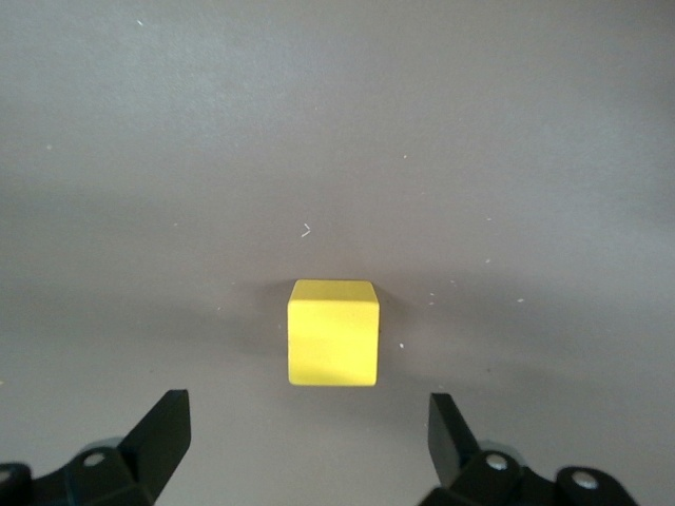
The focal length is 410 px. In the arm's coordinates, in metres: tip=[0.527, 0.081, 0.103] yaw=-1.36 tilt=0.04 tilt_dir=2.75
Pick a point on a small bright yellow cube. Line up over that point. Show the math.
Small bright yellow cube: at (333, 315)
Spot straight below the gripper: (321, 347)
Gap right in the image: about 0.007 m
Gap up in the image: about 0.018 m
Image right, in the arm's axes = (cos(yaw), sin(yaw)) = (cos(-1.36), sin(-1.36)) = (0.209, -0.978)
Image up, in the arm's axes = (-sin(yaw), cos(yaw)) = (0.978, 0.209)
Move = gap right * image right + gap up * image up = 0.007 * (0.209, -0.978) + 0.018 * (0.978, 0.209) = (0.019, -0.003) m
Goal = tip + move = (0.527, 0.081) + (0.019, -0.003) = (0.546, 0.078) m
Distance to move = sqrt(0.019^2 + (-0.003)^2) = 0.019 m
Lined up to begin with (within 0.02 m)? 0.019 < 0.02, so yes
